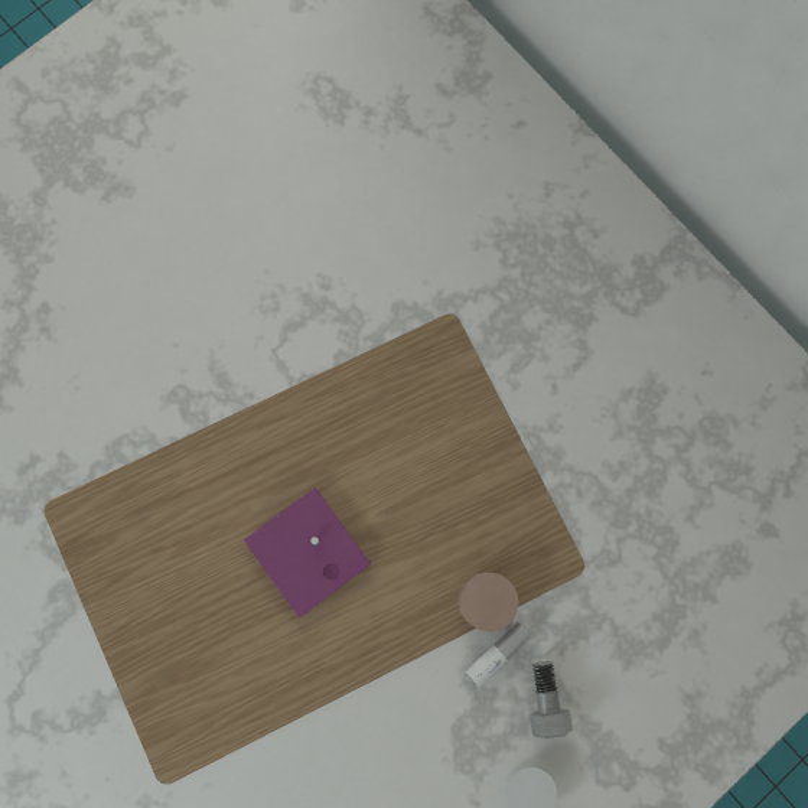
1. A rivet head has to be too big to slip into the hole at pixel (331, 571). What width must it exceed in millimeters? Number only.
15
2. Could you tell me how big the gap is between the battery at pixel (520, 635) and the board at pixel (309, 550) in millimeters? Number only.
127
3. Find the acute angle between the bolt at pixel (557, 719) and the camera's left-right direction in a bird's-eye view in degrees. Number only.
83
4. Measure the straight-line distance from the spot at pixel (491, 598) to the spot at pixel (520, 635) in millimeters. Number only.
44
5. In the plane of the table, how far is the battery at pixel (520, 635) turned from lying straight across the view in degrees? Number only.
42
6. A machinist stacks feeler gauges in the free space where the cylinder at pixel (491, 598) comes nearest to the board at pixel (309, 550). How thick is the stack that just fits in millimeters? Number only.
85
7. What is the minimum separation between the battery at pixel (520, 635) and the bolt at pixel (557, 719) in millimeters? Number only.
17
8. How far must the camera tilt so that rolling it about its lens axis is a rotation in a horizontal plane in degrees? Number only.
10
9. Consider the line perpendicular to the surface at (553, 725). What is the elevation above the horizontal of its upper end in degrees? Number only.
90
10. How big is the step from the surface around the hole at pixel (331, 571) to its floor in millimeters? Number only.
4
